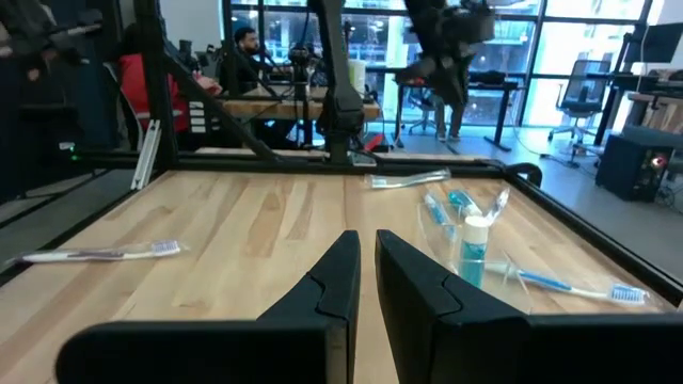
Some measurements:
Q: L/R offset to the blue handle at pixel 531,277 from the tips, in centimeters?
A: 21.3 cm to the right
Q: How far past the fingertips, in the pointing direction, is the blue handle at pixel 531,277, in centimeters?
A: approximately 24.5 cm
